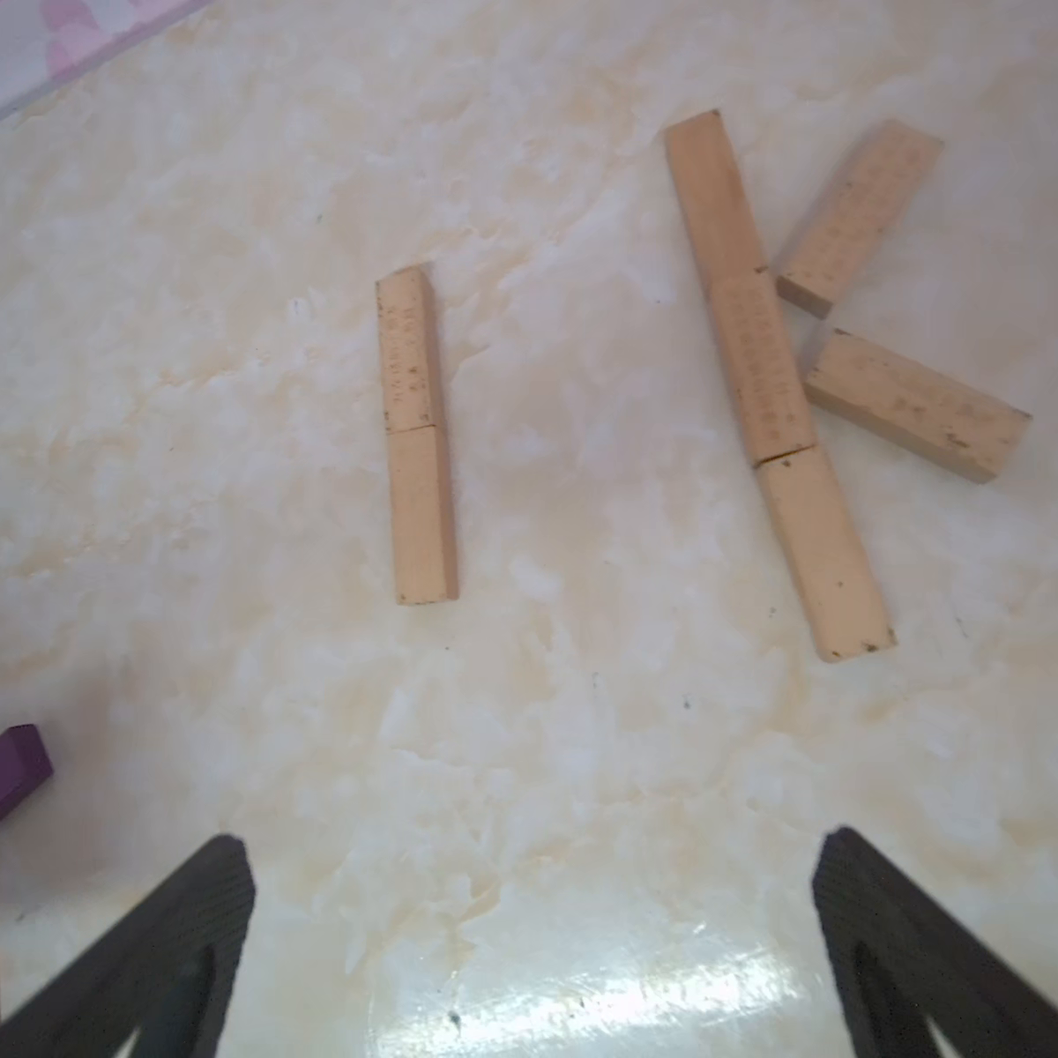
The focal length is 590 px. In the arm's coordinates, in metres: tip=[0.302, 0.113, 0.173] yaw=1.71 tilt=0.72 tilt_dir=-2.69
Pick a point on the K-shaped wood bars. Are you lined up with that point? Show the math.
K-shaped wood bars: pixel (754, 367)
Where the gripper would land if lowered vertically: (626, 745)
Error right in the picture ≈ 0.058 m
Error up in the picture ≈ 0.142 m
Picture right, in the arm's axes = (cos(yaw), sin(yaw)) = (cos(1.71), sin(1.71)) = (-0.139, 0.990)
Picture up, in the arm's axes = (-sin(yaw), cos(yaw)) = (-0.990, -0.139)
Move = error right × picture right + error up × picture up = 0.058 × (-0.139, 0.990) + 0.142 × (-0.990, -0.139) = (-0.149, 0.038) m
New position = tip + move = (0.302, 0.113) + (-0.149, 0.038) = (0.153, 0.151) m
Distance to move = √((-0.149)² + 0.038²) = 0.154 m
Lined up (within 0.02 m)? 0.154 ≥ 0.02, so no
